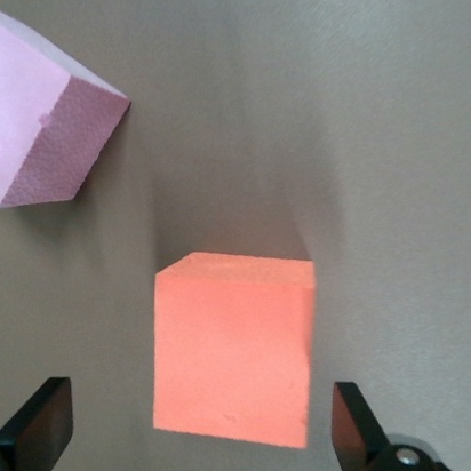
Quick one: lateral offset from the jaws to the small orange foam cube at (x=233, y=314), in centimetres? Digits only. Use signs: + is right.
1.1
